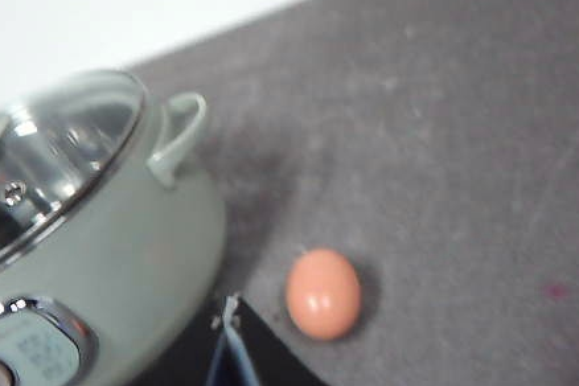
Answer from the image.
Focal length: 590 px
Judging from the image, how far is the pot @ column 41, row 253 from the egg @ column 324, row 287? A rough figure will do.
roughly 16 centimeters
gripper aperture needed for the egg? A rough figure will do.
4 centimeters
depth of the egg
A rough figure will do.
About 34 centimeters from the camera.
